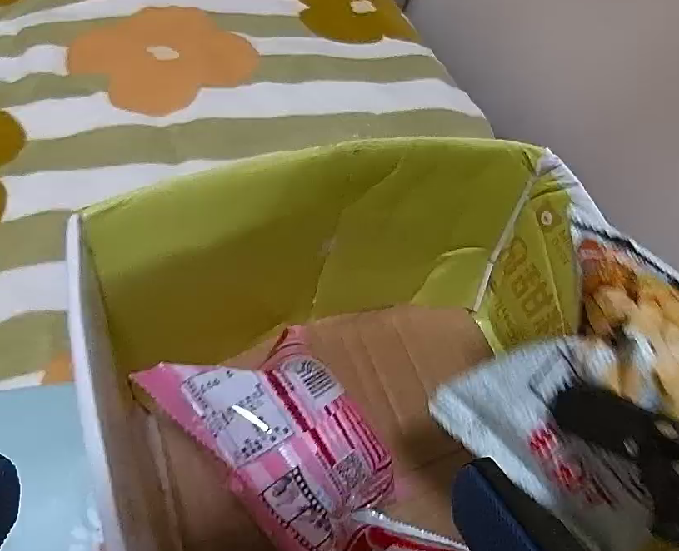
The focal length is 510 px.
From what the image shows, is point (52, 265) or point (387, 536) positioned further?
point (52, 265)

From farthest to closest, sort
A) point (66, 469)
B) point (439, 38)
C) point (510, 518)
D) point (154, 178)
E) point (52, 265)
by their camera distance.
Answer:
point (439, 38) → point (154, 178) → point (52, 265) → point (66, 469) → point (510, 518)

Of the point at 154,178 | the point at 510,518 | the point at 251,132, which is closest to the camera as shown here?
the point at 510,518

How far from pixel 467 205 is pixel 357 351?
11.4 centimetres

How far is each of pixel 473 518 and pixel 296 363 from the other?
0.439 ft

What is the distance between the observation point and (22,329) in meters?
0.437

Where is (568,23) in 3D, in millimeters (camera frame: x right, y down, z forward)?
(463, -483, 838)

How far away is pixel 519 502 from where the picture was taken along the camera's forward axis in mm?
92

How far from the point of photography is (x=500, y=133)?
1068 millimetres

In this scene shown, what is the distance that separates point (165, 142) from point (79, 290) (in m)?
0.540

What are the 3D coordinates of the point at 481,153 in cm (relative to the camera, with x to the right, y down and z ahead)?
(8.2, -6.9, 28.0)

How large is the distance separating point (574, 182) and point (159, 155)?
0.521 meters

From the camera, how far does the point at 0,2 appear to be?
0.711 m

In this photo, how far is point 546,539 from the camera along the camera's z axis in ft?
0.261

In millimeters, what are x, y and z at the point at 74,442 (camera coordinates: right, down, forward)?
(-148, 95, 252)

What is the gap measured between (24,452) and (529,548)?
26.9 cm

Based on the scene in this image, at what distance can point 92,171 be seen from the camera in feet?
1.916

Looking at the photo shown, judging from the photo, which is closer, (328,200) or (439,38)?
(328,200)

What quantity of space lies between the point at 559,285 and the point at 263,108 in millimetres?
557

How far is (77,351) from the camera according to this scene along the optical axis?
145mm

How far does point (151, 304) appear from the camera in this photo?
224 mm

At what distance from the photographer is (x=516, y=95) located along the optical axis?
1011 millimetres

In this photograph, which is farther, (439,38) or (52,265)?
(439,38)
